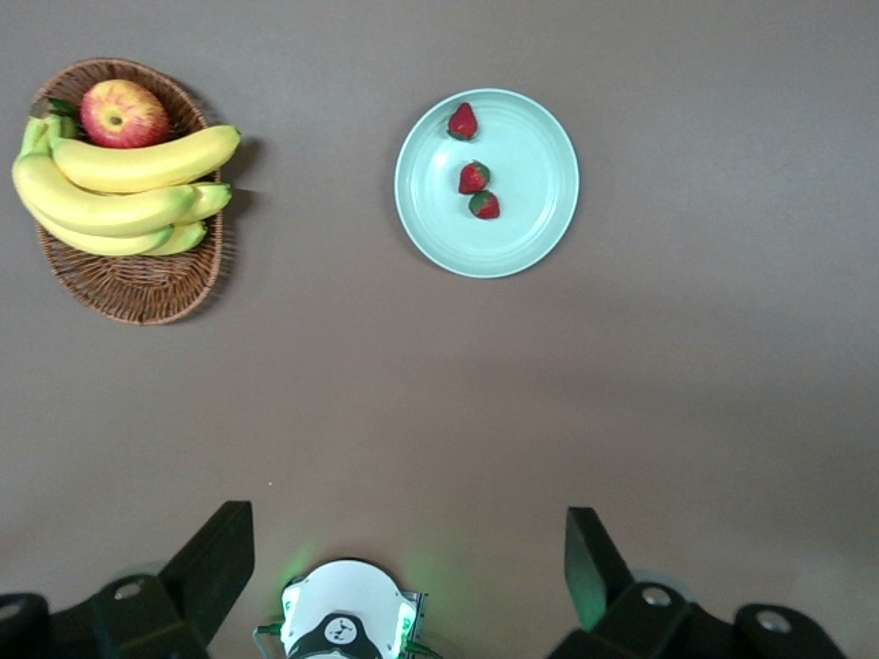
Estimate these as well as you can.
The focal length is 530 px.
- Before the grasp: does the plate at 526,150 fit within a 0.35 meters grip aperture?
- Yes.
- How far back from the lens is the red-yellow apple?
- Around 0.514 meters.
